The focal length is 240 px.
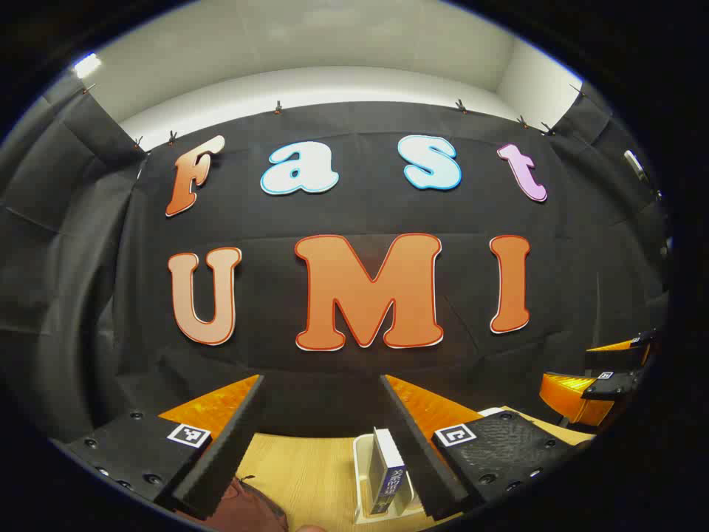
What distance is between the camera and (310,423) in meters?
0.558

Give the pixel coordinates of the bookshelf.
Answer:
(363, 472)

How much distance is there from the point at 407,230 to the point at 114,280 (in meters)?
1.061

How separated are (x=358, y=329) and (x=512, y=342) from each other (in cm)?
52.1

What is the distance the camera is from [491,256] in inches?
23.93

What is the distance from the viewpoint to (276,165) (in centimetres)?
62.7

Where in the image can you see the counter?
(304,472)

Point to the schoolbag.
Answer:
[245, 506]

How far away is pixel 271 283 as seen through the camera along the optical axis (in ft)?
1.880

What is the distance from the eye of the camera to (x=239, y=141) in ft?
2.124

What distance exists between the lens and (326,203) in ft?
2.022

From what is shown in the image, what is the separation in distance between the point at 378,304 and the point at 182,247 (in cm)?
62.5

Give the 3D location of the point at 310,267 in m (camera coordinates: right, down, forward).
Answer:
(-0.108, 0.005, 0.577)

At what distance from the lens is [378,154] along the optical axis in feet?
2.098

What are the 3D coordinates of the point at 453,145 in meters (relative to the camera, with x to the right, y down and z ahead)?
(0.353, -0.457, 0.659)

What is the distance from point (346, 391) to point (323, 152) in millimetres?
795

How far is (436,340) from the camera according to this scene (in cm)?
58.4
